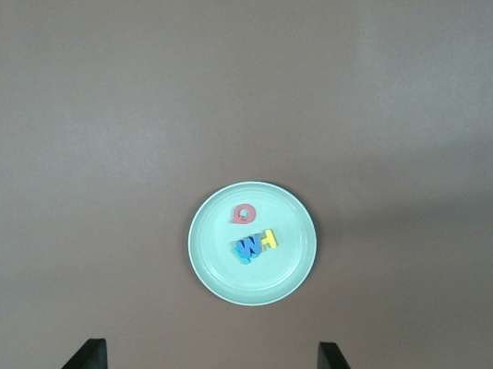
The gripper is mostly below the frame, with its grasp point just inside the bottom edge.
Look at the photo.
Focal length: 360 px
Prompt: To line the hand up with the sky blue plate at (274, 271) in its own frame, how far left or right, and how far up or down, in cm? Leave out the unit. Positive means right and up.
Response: (7.3, -5.0)

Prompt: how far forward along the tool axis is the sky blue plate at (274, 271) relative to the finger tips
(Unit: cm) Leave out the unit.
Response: 41.8

